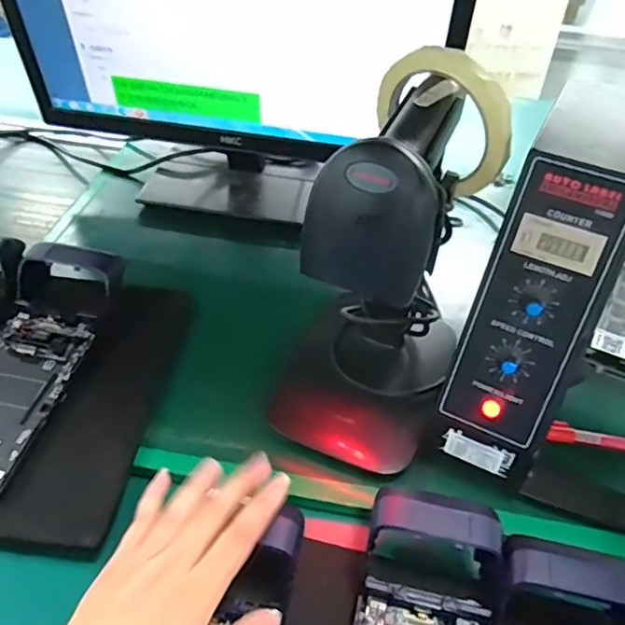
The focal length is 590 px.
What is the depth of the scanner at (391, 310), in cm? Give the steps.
Opposite edges: (413, 88), (345, 462)
Physical size ≈ 26.1 cm
Size in the image = √((413 - 345)² + (462 - 88)²) = 380 px
Depth = focal length · physical size / size in the image = 590 · 26.1 / 380 = 40.5 cm
